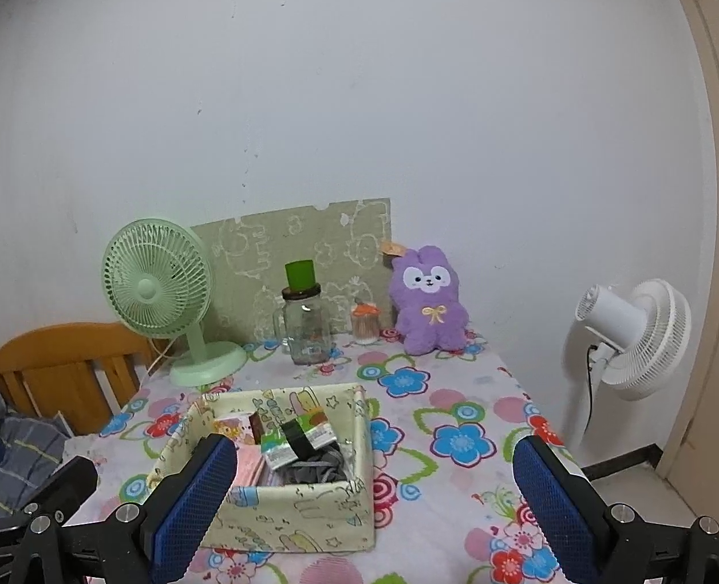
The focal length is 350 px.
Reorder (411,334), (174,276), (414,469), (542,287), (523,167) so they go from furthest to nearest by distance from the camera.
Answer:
(542,287) → (523,167) → (411,334) → (174,276) → (414,469)

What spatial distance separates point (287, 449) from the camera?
0.294 meters

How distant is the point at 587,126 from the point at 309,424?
2.887 ft

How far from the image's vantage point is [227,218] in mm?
713

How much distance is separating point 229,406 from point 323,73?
0.650 metres

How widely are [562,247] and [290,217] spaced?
0.625m

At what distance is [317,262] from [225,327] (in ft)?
0.868

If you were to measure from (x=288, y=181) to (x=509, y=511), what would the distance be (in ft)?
2.230

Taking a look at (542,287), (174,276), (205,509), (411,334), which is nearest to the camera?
(205,509)

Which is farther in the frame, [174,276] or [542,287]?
[542,287]

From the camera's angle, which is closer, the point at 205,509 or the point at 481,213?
the point at 205,509

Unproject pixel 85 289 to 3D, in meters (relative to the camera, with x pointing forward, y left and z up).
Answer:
(0.728, 0.723, 0.034)

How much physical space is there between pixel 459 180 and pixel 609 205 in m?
0.417

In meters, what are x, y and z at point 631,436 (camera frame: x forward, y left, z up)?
(0.933, -1.010, -0.497)

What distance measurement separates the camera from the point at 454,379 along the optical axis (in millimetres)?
534

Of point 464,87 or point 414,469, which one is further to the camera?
point 464,87

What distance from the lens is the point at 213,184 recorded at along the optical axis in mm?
691

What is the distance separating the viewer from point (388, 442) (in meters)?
0.408

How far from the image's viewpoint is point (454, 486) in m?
0.323

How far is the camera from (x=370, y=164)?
27.30 inches

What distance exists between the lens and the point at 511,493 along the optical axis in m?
0.296

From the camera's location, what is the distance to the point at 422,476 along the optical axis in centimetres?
34.4

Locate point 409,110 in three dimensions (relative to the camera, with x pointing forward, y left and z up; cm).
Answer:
(66.2, -9.9, 38.1)
